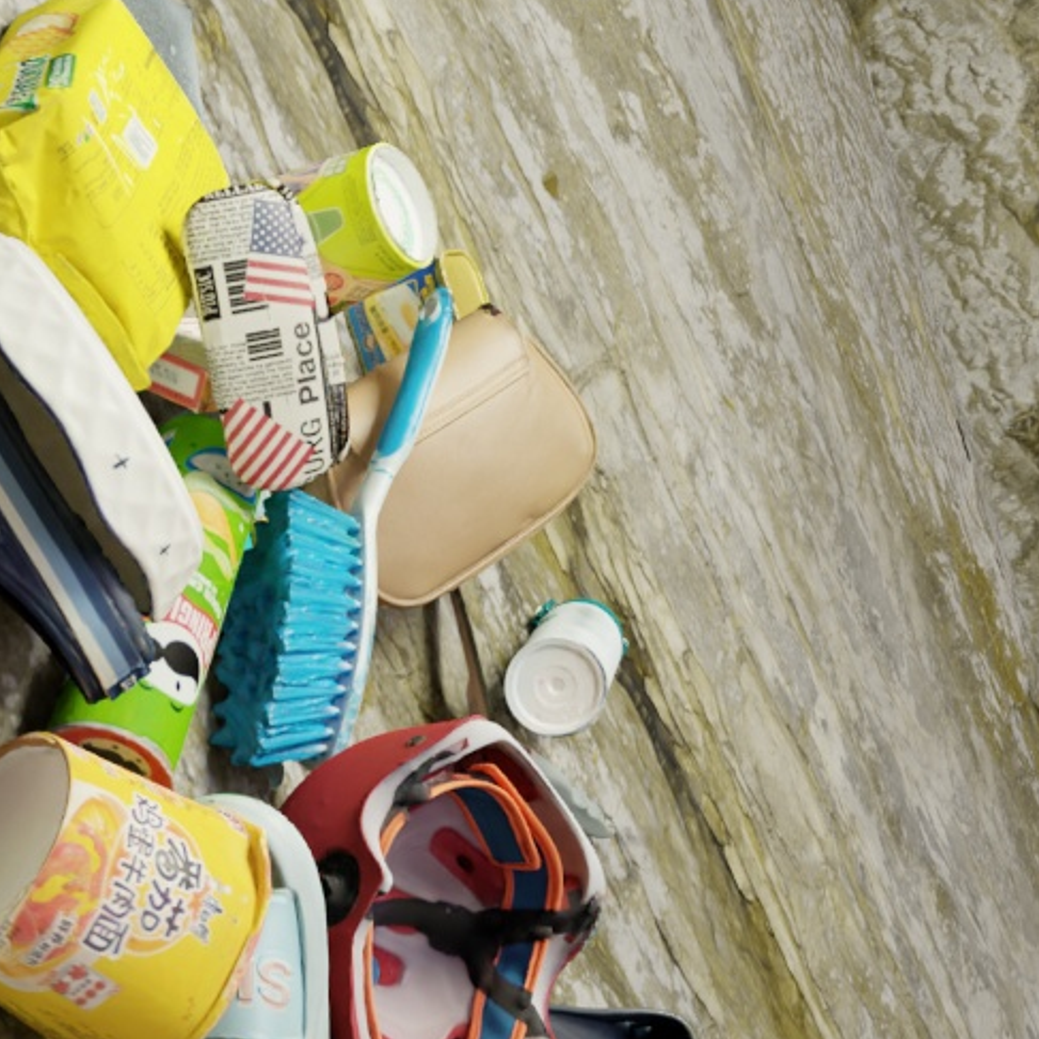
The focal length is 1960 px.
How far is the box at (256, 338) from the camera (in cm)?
104.8
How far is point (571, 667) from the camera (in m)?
1.335
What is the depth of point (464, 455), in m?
1.197
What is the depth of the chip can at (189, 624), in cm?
102.5
